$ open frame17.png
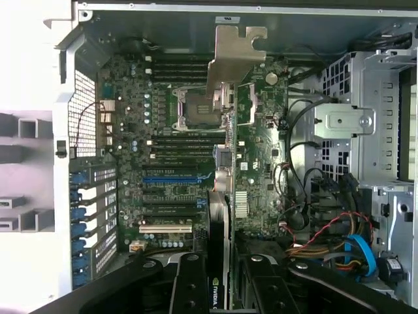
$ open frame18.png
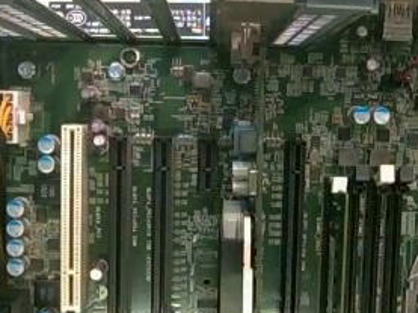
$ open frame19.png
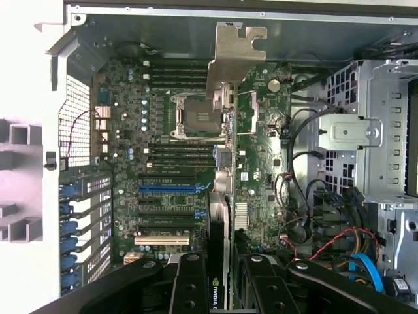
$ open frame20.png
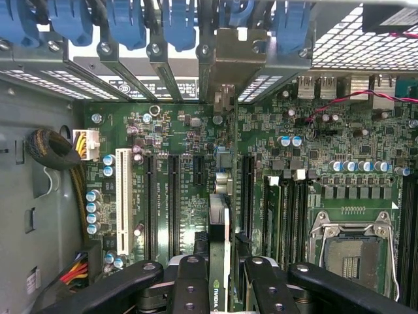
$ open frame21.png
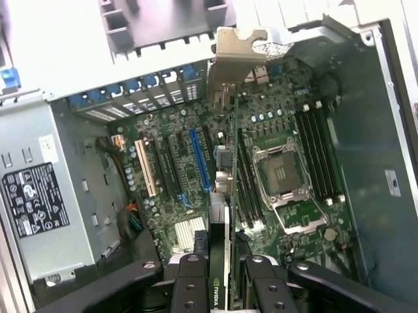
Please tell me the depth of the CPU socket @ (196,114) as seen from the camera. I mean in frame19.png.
Maybe 16.1 inches.
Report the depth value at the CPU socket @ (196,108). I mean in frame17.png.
Its depth is about 16.7 inches.
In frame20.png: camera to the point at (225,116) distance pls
About 8.5 inches.
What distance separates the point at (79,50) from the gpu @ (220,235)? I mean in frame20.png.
Somewhere around 4.2 inches.
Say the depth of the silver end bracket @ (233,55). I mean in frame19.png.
Its depth is about 4.5 inches.
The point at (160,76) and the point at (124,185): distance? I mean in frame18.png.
About 2.1 inches, straight-line.
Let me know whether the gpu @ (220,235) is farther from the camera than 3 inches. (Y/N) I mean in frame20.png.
Y.
